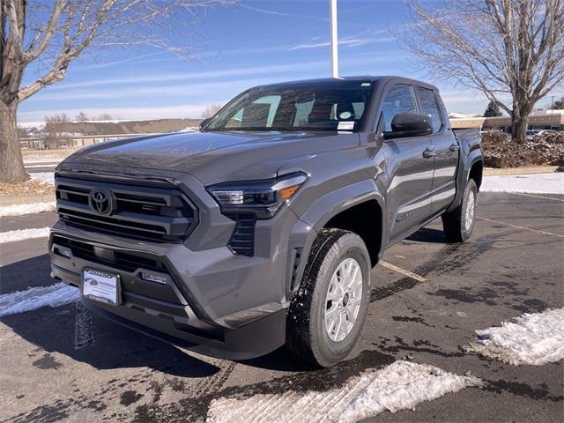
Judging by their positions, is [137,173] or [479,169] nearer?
[137,173]

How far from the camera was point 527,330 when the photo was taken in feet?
11.1

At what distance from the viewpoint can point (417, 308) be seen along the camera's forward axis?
155 inches

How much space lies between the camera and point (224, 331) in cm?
238

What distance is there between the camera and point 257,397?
2.67 m

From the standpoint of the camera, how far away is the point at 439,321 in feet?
12.1

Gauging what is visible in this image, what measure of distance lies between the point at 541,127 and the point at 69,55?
70.7m

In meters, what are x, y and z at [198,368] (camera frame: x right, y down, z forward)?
(-0.55, 1.04, 3.04)

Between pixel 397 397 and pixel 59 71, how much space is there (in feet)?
40.3

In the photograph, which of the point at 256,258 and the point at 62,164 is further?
the point at 62,164

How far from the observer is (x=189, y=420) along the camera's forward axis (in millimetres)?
2484

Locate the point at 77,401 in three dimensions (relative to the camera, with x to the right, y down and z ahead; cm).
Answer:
(-120, 112, 270)

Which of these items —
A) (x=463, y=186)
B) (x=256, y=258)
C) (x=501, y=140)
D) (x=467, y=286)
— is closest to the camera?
(x=256, y=258)

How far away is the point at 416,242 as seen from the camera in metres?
6.24

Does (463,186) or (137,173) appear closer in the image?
(137,173)

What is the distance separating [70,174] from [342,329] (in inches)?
79.6

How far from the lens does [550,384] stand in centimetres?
272

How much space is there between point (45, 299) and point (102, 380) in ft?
5.71

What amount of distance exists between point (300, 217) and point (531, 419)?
5.31 feet

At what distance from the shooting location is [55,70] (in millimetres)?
11727

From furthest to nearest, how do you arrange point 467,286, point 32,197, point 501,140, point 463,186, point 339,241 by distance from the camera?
point 501,140 → point 32,197 → point 463,186 → point 467,286 → point 339,241

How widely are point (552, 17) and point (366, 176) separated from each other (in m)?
13.9

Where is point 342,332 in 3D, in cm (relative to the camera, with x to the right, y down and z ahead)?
(40, 79, 300)
